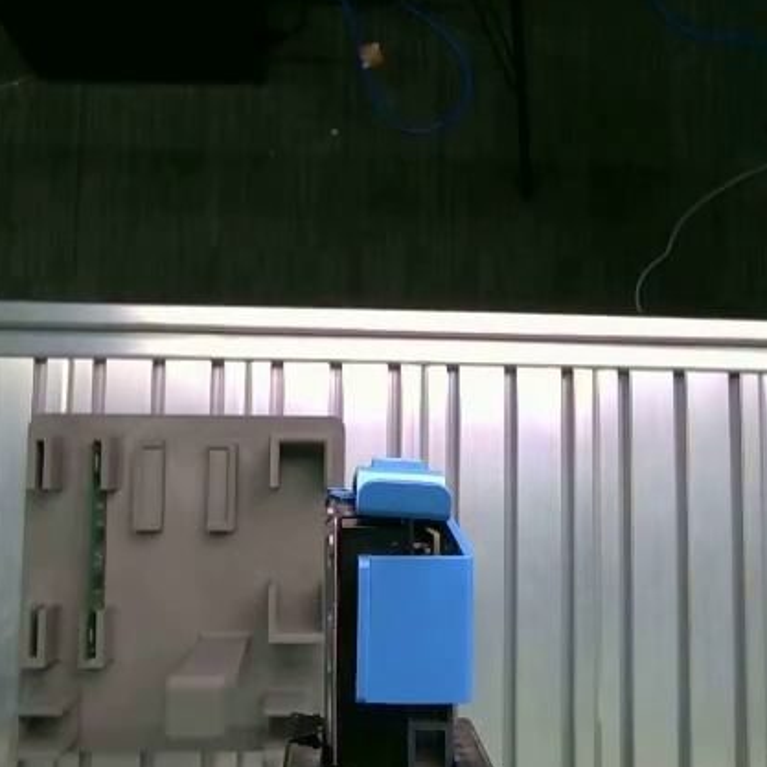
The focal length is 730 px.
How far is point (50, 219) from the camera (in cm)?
129.0
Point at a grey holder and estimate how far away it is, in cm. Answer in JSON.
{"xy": [179, 572], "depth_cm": 46.9}
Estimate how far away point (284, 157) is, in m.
1.315
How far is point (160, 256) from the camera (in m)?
1.294
